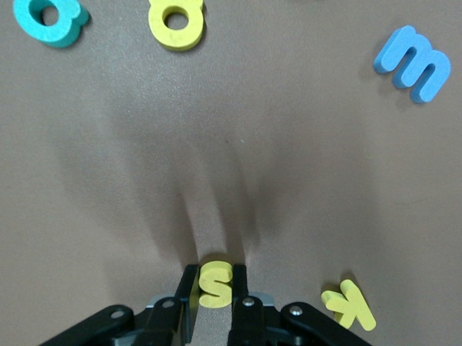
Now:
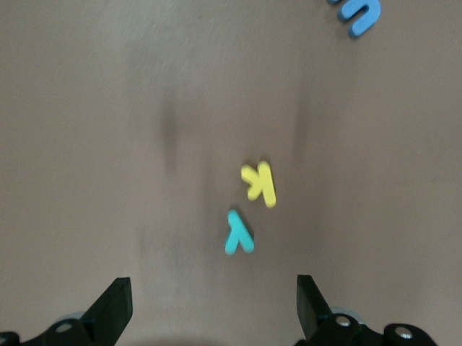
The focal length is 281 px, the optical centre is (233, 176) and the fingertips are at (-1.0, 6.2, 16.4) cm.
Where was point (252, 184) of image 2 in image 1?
[342, 311]
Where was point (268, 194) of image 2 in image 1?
[364, 318]
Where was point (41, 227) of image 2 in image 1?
out of view
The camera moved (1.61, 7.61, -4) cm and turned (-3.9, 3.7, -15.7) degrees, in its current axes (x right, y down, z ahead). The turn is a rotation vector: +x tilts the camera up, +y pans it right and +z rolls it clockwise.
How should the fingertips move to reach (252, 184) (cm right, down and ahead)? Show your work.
Same point in image 1: (342, 311)
Lens distortion: small
Corrected for the turn = (342, 311) rotated by (3.9, -3.7, 15.7) degrees = (283, 307)
Disparity in y = 307 - 184 = 123 px
Pixels from centre = 307 - 176 = 131 px
Depth = (focal length * move down - pixels from centre * move ahead) / disparity = (281 * 7.61 - 131 * (-4)) / 123 = (2138.41 - (-524)) / 123 = 2662.41 / 123 = 21.6 cm
Right of the camera = (x - centre x) * depth / focal length = (252 - 233) * 21.6 / 281 = 1.5 cm
Down from the camera = (y - centre y) * depth / focal length = (184 - 176) * 21.6 / 281 = 0.6 cm
From the fingertips = (right, down, depth) - fingertips = (1.5, 0.6, 21.6) - (-1.0, 6.2, 16.4) = (2.5, -5.6, 5.2) cm
Is that point where the fingertips would close? no
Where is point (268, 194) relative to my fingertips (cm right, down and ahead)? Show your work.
Same point in image 1: (364, 318)
Lens distortion: small
Corrected for the turn = (364, 318) rotated by (3.9, -3.7, 15.7) degrees = (301, 318)
Disparity in y = 318 - 194 = 124 px
Pixels from centre = 318 - 176 = 142 px
Depth = (focal length * move down - pixels from centre * move ahead) / disparity = (281 * 7.61 - 142 * (-4)) / 124 = (2138.41 - (-568)) / 124 = 2706.41 / 124 = 21.8 cm
Right of the camera = (x - centre x) * depth / focal length = (268 - 233) * 21.8 / 281 = 2.7 cm
Down from the camera = (y - centre y) * depth / focal length = (194 - 176) * 21.8 / 281 = 1.4 cm
From the fingertips = (right, down, depth) - fingertips = (2.7, 1.4, 21.8) - (-1.0, 6.2, 16.4) = (3.7, -4.8, 5.4) cm
Is that point where the fingertips would close? no
